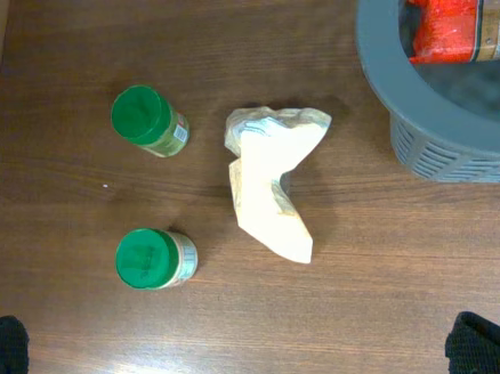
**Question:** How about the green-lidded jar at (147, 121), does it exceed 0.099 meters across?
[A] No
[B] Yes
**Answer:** [A]

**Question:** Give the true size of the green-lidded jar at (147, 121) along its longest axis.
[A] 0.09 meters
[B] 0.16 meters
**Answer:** [A]

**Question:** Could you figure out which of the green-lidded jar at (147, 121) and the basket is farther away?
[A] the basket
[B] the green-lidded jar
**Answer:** [B]

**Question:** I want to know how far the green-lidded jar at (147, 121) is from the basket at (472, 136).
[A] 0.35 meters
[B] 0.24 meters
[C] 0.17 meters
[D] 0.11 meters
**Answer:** [A]

